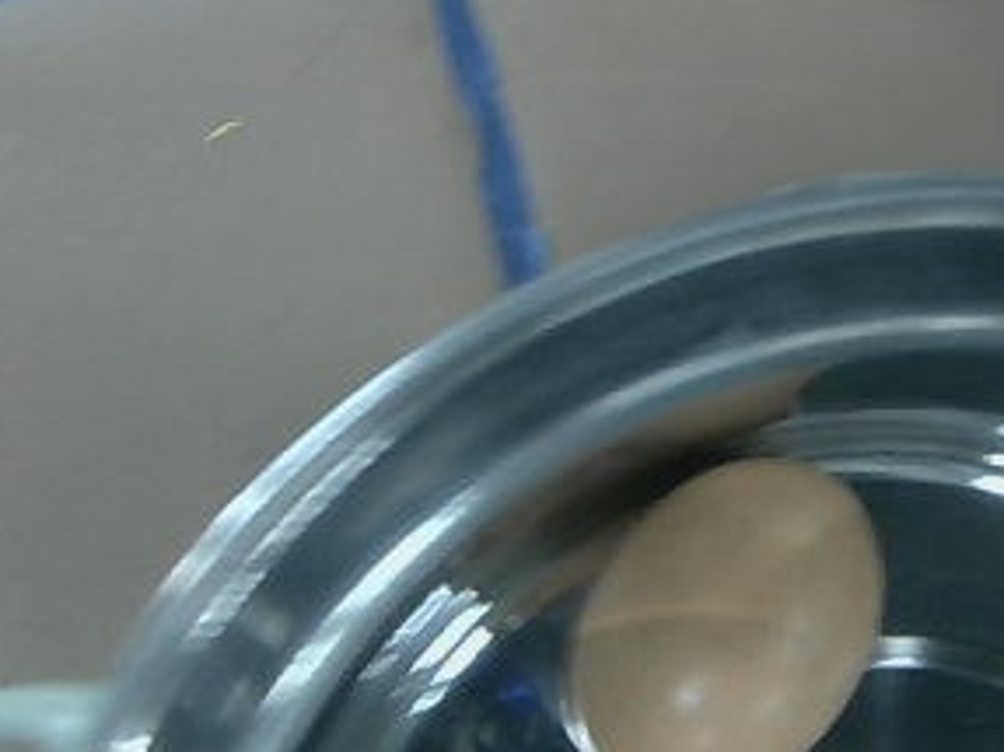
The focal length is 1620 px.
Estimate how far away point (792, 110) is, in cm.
34.9
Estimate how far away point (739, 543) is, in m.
0.254
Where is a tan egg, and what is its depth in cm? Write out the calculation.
Position in the image: (722, 652)
Endpoints: (617, 557), (841, 707)
Span in the image = √((841 - 617)² + (707 - 557)²) = 270 px
Real span ≈ 4.4 cm
Distance = focal length · real span / span in the image = 1620 · 4.4 / 270 = 26.4 cm
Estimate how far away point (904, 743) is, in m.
0.272
